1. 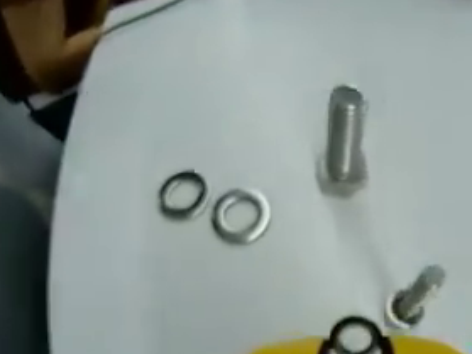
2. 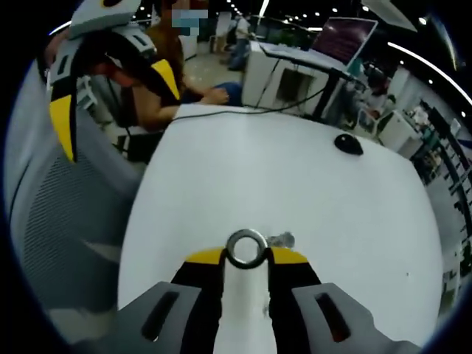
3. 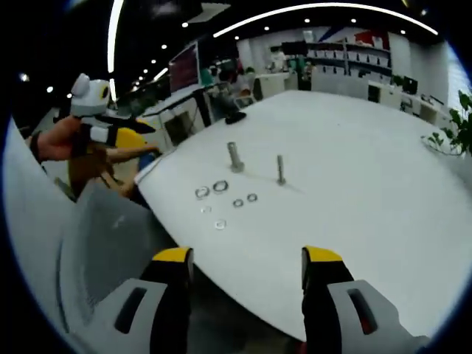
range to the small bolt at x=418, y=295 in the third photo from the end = 12.6 cm.
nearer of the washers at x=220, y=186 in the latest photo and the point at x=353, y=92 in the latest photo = The washers at x=220, y=186 in the latest photo.
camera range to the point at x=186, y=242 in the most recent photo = 24.2 cm.
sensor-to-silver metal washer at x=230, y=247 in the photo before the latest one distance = 12.8 cm.
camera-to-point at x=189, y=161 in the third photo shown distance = 45.4 cm.
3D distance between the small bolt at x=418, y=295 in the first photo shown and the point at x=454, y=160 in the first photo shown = 12.6 cm.
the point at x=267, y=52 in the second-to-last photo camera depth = 30.2 cm.
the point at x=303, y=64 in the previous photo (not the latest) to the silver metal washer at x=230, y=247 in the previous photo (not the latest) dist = 46.2 cm.
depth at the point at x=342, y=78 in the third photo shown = 72.5 cm.
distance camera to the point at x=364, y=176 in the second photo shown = 31.2 cm.
